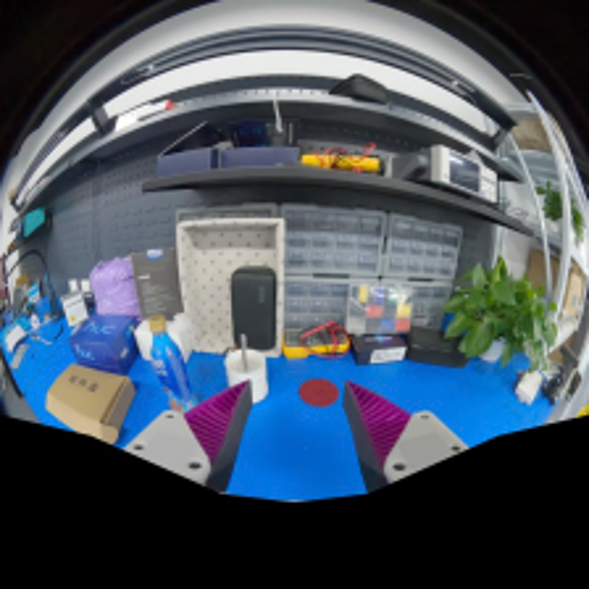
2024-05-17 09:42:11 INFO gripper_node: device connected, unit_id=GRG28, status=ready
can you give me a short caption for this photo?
open gripper over a cluttered blue workbench
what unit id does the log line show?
the unit id in the log is GRG28.
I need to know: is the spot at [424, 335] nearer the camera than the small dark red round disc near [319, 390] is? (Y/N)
N
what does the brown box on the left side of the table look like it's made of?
cardboard
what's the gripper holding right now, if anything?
nothing, it's empty
